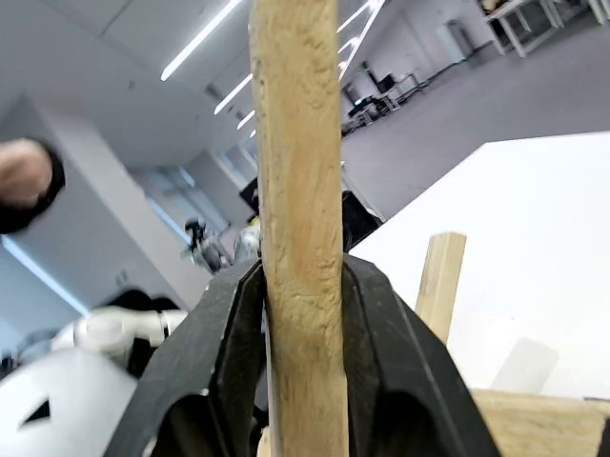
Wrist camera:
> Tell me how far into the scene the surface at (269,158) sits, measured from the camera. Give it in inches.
I'd estimate 3.0 inches.
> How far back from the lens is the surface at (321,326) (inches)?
It's about 3.2 inches away.
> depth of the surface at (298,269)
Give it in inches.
Maybe 3.2 inches.
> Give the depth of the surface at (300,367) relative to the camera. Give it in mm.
It's about 84 millimetres away.
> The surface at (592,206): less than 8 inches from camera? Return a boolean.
false
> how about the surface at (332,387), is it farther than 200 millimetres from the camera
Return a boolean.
false
